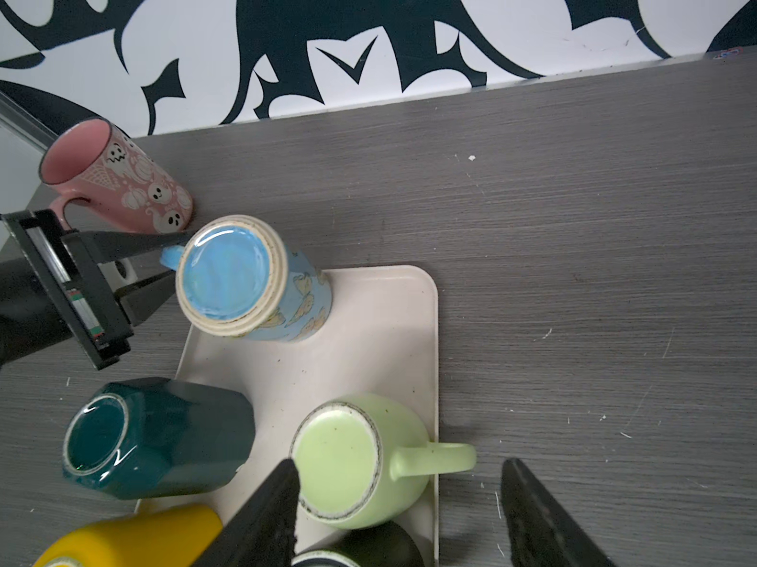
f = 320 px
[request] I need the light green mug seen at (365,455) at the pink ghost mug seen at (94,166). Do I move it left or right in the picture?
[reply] left
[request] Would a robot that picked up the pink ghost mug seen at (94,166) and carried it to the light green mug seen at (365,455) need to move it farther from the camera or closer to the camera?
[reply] closer
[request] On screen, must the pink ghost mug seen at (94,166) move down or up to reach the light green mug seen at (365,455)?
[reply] down
